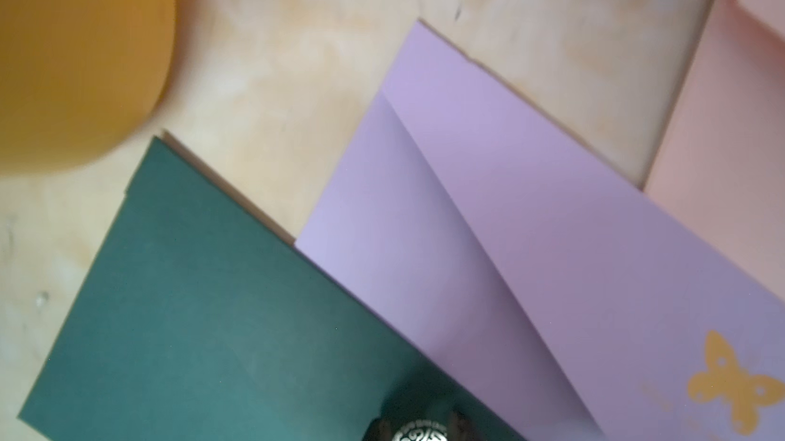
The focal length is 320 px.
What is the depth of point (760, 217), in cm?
8.0
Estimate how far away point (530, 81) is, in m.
0.077
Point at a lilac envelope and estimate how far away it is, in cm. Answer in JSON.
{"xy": [735, 379], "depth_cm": 8.5}
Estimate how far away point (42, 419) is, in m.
0.106
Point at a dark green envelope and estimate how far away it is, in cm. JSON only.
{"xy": [220, 375], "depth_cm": 10.0}
